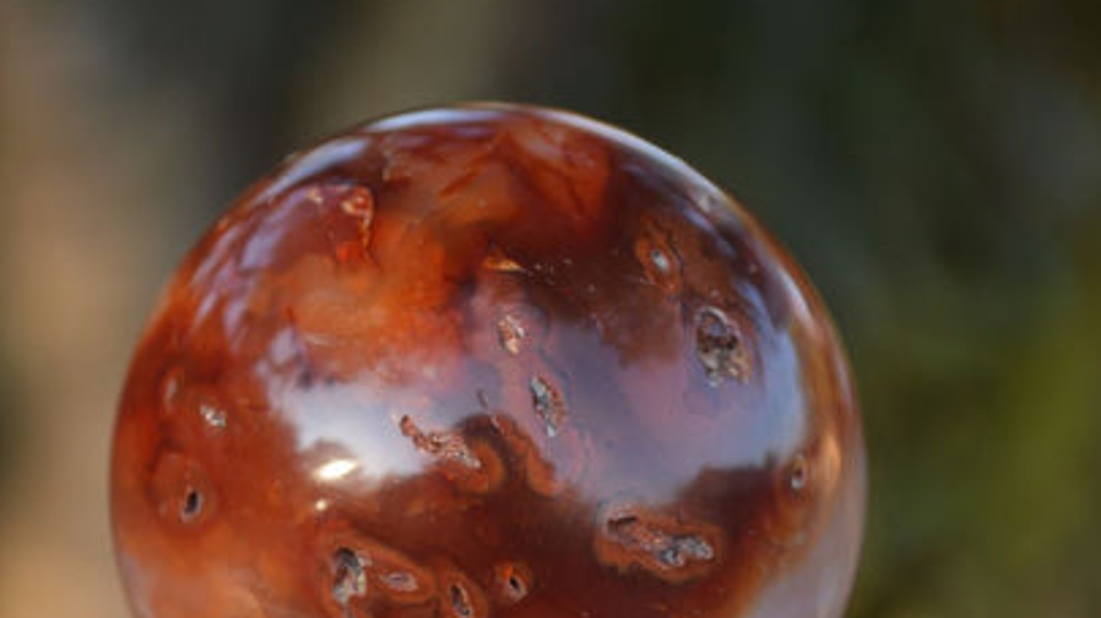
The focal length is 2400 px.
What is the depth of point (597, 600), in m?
0.18
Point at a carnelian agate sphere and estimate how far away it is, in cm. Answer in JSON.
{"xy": [486, 481], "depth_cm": 17.8}
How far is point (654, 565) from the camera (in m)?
0.18
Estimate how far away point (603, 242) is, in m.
0.18
